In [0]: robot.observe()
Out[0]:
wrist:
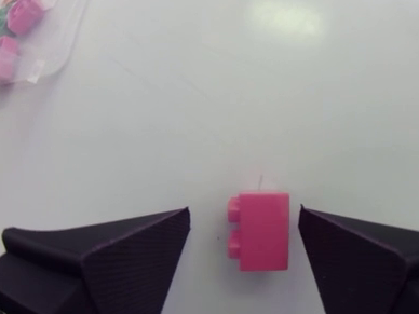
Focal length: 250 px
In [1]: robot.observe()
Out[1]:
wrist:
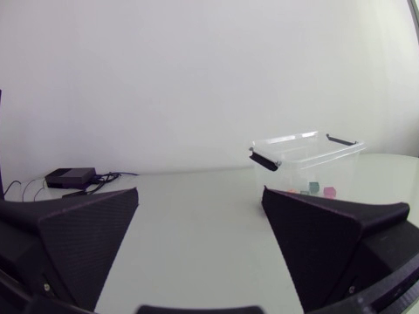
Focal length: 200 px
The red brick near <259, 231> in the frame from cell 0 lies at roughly 3.5 in from the camera.
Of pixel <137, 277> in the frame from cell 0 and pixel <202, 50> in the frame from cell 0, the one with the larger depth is pixel <202, 50> in the frame from cell 0.
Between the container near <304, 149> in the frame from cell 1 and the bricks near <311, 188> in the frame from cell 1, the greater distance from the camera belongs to the container.
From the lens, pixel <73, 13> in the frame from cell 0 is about 5.9 in away.
